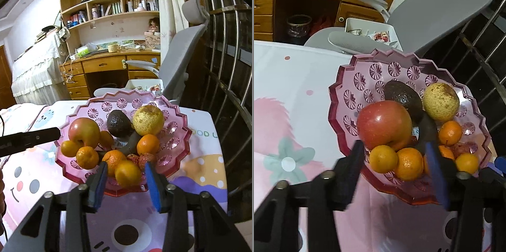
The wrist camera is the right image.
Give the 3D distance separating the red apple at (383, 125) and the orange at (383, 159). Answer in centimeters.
3.6 cm

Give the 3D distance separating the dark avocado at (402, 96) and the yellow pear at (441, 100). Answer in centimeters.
6.5 cm

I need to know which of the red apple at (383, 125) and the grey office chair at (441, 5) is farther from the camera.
The grey office chair

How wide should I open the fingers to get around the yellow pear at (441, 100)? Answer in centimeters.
6.3 cm

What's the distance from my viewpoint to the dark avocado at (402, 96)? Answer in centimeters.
25.2 cm

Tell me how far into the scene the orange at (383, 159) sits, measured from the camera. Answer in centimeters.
15.3 cm

